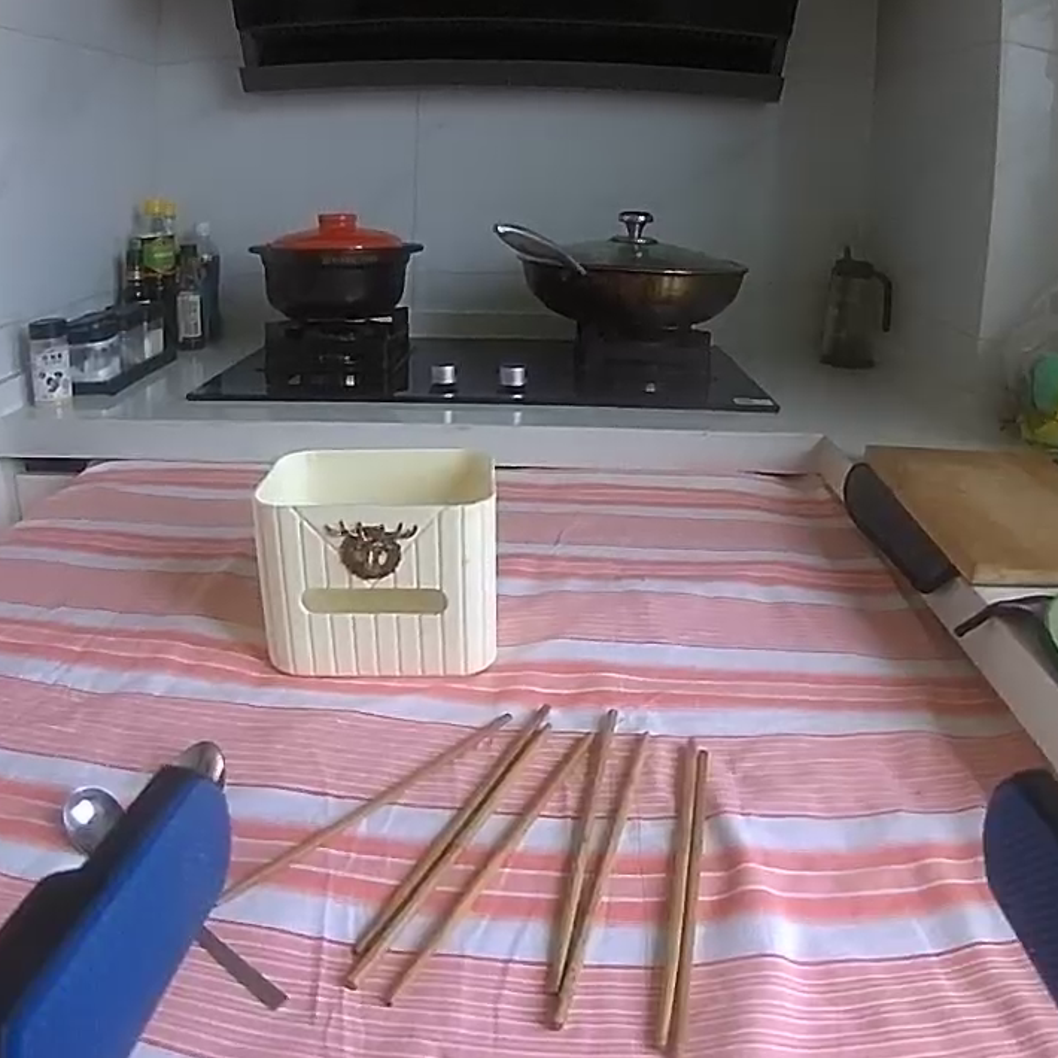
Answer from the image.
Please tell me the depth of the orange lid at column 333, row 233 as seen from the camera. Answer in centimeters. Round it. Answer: The orange lid at column 333, row 233 sits about 121 cm away.
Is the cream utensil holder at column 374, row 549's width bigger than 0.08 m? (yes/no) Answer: yes
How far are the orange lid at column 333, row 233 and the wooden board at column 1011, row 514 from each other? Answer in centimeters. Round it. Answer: They're about 95 cm apart.
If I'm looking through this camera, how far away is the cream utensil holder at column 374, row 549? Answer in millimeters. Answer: Close to 575 mm.
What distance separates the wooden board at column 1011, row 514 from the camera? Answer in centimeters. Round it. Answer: I'd estimate 75 cm.
